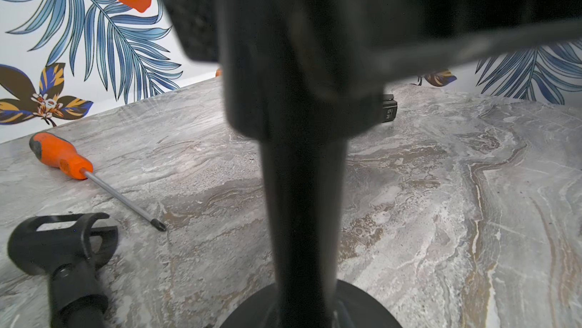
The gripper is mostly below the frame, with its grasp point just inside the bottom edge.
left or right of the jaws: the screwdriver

left

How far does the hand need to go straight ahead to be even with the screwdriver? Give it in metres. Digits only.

0.186

